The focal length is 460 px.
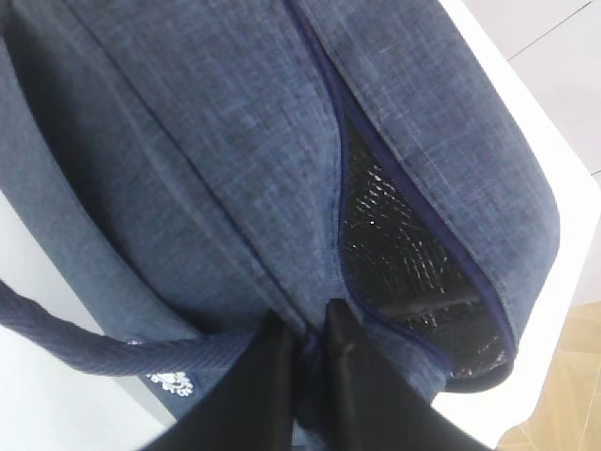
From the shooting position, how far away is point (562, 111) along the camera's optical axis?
3.624 ft

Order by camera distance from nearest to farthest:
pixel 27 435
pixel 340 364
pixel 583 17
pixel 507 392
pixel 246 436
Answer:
1. pixel 246 436
2. pixel 340 364
3. pixel 27 435
4. pixel 507 392
5. pixel 583 17

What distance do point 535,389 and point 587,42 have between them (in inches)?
33.99

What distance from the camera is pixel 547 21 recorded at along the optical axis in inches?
39.55

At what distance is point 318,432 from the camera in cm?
9.6

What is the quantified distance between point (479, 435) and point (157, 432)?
0.824 feet

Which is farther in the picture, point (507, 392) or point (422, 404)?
point (507, 392)

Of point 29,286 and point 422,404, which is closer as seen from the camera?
point 422,404

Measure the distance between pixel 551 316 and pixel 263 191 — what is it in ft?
1.539

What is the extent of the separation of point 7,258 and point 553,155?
634 millimetres

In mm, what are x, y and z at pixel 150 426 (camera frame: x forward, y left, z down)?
(240, 77, 111)

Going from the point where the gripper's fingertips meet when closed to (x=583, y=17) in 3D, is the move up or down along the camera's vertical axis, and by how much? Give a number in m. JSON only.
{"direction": "up", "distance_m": 0.435}

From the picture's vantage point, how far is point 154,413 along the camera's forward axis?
0.797 ft

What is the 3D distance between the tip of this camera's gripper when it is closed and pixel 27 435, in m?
0.169

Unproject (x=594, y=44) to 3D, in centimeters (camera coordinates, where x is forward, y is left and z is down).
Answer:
(97.6, -61.7, -34.8)

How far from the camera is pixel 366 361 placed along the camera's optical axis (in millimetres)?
86

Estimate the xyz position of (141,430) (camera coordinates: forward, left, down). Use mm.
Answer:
(237, 81, 112)

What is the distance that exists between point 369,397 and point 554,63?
1178 mm

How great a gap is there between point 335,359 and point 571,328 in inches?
83.40

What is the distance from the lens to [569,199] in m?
0.599

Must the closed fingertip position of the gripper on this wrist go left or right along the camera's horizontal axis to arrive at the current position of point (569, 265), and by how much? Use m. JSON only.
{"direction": "right", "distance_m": 0.300}

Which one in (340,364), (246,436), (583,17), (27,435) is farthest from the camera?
(583,17)

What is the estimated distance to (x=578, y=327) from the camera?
1.847 meters

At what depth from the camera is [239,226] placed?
0.300 feet

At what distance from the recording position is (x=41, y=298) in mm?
235

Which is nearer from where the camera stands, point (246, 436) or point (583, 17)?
point (246, 436)

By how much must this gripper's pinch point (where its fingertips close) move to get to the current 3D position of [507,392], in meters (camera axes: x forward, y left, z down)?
(0.274, -0.172, 0.118)
